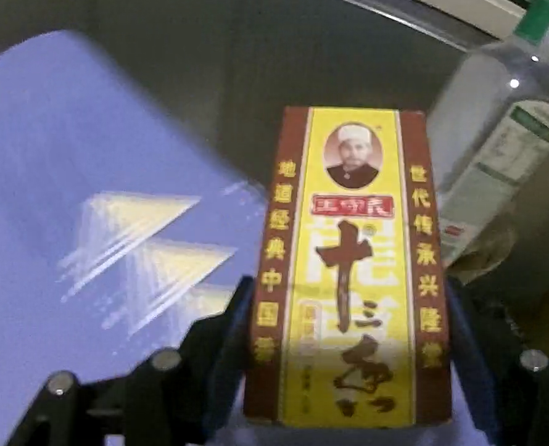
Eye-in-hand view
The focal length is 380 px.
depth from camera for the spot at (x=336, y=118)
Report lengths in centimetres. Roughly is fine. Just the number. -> 15
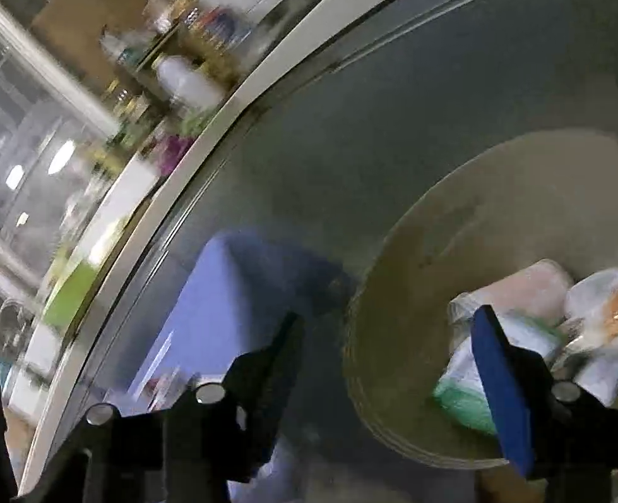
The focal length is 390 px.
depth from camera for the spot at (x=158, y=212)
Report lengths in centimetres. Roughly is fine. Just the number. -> 83
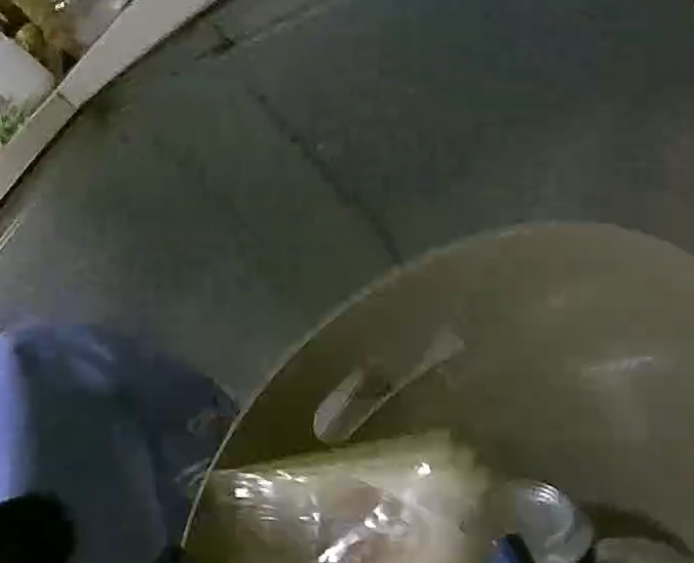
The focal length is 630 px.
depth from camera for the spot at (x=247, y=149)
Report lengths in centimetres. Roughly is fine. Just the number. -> 67
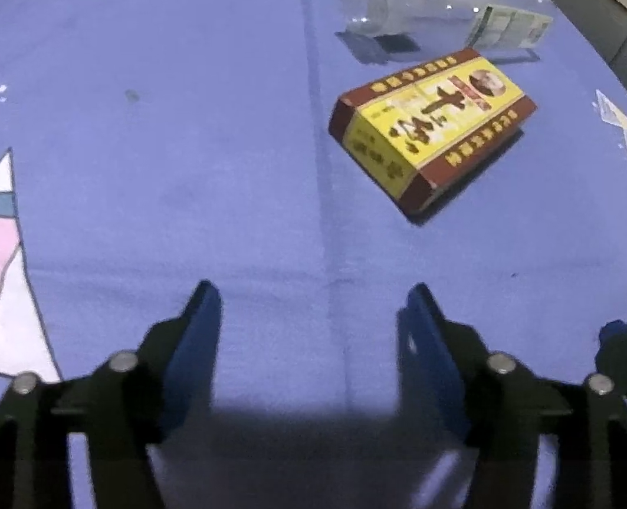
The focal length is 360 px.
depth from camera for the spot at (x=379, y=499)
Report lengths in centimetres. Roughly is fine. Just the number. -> 10
